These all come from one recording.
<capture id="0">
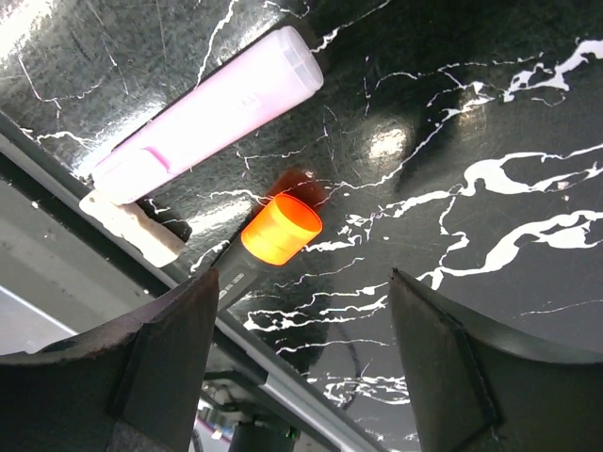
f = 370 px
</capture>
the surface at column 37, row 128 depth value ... 172 mm.
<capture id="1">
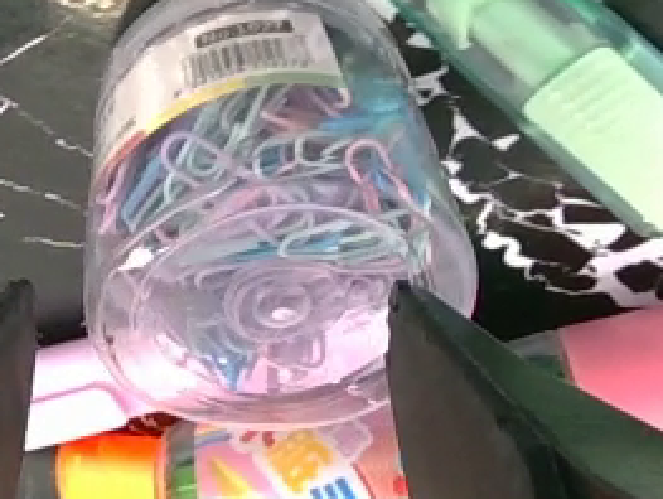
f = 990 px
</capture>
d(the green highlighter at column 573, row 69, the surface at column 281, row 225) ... 66 mm.
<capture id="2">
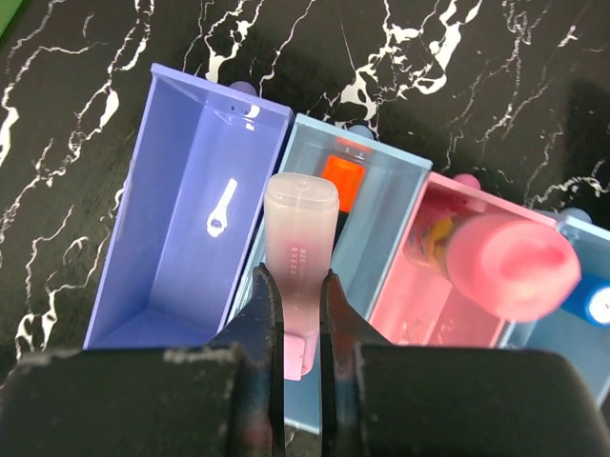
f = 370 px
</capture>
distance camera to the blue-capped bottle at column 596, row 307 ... 213 mm.
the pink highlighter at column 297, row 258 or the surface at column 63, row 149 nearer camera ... The pink highlighter at column 297, row 258.
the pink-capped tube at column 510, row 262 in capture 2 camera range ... 144 mm.
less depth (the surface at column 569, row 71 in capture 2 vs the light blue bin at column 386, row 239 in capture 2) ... The light blue bin at column 386, row 239 in capture 2.
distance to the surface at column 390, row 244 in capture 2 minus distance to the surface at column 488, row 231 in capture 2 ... 55 mm.
